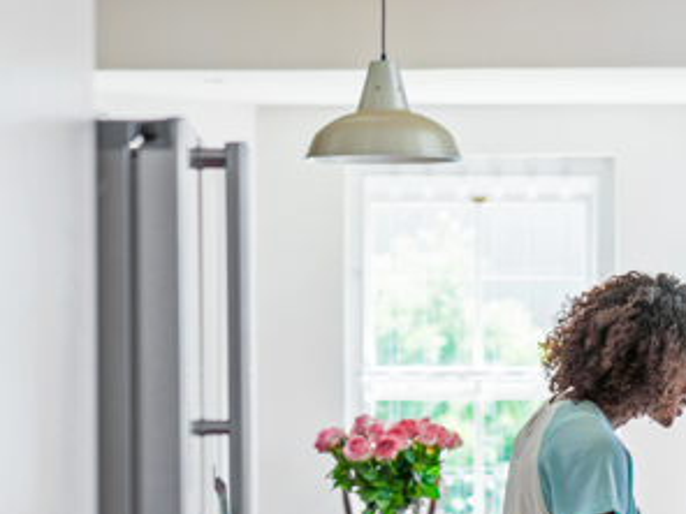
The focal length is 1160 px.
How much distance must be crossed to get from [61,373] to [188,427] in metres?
0.22

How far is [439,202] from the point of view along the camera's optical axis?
5.14 m

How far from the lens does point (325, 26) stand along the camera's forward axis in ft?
13.2

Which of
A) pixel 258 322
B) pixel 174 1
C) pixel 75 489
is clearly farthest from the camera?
pixel 258 322

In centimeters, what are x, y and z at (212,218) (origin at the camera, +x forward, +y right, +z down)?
(477, -54, -16)

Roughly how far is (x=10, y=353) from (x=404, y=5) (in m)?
3.29

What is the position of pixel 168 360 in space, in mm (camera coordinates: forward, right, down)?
(1257, -192, 113)

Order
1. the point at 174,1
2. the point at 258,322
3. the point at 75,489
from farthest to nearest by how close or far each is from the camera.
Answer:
the point at 258,322, the point at 174,1, the point at 75,489

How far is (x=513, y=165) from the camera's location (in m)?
5.15

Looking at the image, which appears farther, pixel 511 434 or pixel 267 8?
pixel 511 434

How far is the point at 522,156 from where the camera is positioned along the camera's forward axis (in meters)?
5.13

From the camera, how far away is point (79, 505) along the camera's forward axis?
3.80ft

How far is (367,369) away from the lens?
5058mm

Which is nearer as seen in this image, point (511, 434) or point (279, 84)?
point (279, 84)

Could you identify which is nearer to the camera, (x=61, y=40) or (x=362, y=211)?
(x=61, y=40)

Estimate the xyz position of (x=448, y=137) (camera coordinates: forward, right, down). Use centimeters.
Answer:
(310, 28, -31)

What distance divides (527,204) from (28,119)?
14.1 ft

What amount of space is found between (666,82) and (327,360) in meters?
1.76

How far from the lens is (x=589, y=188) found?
5169 mm

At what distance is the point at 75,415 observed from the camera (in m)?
1.14

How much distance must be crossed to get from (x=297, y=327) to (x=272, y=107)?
3.12 ft

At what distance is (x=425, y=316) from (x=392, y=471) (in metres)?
1.54

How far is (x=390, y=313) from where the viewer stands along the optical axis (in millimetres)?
5105
